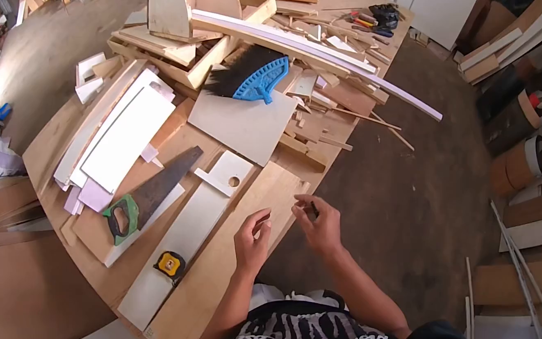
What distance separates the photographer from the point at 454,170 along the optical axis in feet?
5.379

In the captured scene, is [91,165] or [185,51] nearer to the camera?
[91,165]

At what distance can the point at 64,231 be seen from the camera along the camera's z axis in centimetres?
68.4

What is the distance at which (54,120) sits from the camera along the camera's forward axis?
898 mm

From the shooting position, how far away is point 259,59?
839 millimetres

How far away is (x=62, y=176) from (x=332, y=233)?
873mm

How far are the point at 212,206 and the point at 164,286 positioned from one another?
31.1 centimetres

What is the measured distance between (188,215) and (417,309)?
1.481 m

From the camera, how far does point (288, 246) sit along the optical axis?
1391mm

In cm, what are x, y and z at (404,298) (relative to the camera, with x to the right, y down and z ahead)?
(79.9, 80.7, 123.6)

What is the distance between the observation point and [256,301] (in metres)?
0.625

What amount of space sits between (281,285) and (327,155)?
0.938m

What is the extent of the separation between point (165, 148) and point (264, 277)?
94.6 cm

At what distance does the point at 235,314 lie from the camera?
17.33 inches

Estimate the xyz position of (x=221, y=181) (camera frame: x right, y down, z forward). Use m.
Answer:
(-0.163, 0.040, 0.820)

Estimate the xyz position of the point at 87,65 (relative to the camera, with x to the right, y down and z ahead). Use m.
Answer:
(-0.896, -0.474, 0.896)

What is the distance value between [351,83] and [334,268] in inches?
29.70

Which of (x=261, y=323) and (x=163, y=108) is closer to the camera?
(x=261, y=323)

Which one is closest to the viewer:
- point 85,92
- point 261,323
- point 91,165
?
point 261,323

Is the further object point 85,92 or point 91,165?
point 85,92

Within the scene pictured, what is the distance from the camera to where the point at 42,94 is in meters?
2.002

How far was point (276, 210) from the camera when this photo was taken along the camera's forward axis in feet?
2.613

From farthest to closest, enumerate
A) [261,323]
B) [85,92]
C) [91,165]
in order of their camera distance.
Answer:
[85,92], [91,165], [261,323]
